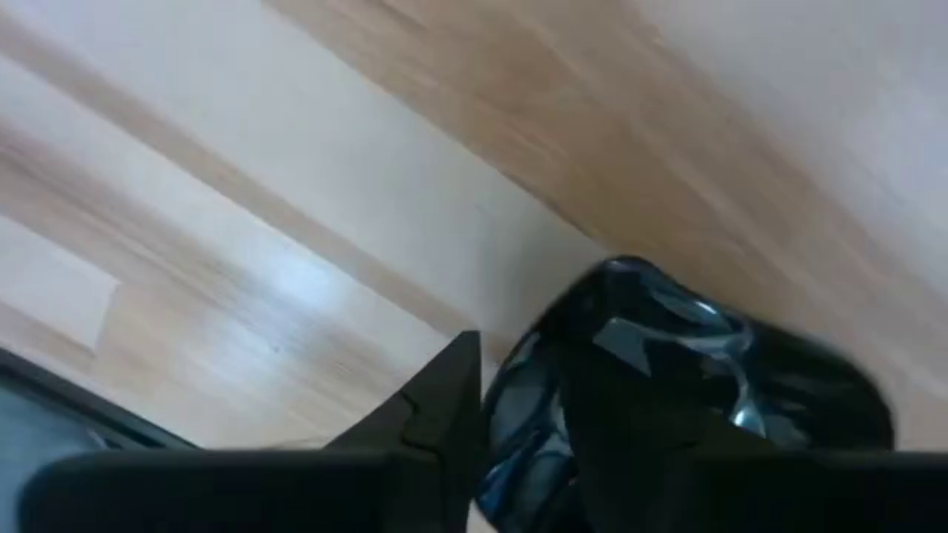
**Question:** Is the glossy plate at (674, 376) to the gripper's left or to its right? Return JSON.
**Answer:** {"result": "right"}

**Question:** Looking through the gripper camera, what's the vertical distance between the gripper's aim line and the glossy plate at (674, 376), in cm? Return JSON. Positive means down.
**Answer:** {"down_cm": 0.2}

